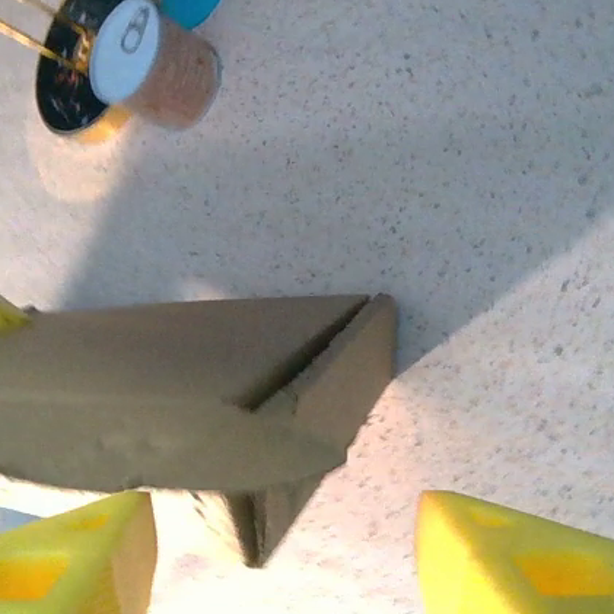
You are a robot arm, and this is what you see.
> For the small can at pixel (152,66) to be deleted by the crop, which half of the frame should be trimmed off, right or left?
Left
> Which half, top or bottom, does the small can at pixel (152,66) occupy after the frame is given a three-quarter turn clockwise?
Bottom
